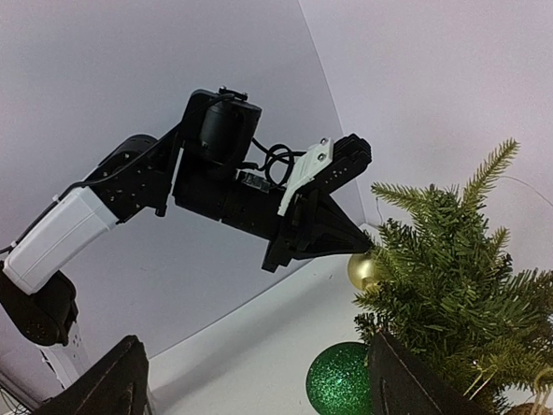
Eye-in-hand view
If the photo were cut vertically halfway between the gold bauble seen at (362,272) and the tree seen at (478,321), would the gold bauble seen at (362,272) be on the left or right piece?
Left.
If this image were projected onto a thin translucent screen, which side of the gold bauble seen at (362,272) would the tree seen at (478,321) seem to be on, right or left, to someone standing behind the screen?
Left.
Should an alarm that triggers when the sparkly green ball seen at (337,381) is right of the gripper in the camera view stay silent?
No.
